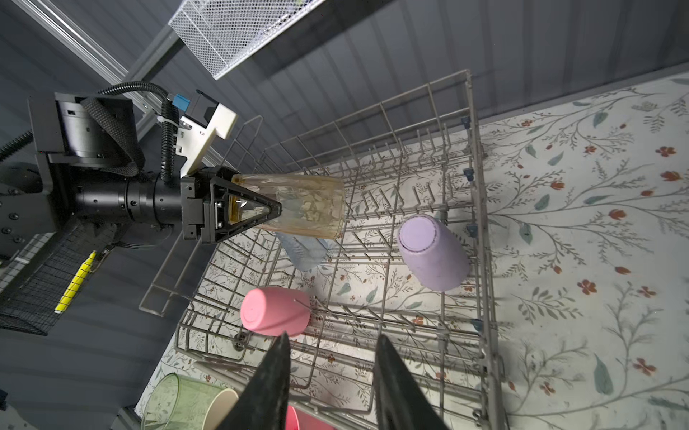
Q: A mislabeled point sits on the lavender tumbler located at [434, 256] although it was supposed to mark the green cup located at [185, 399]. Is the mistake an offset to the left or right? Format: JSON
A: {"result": "right"}
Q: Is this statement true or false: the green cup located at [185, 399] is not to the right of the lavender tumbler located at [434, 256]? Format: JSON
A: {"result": "true"}
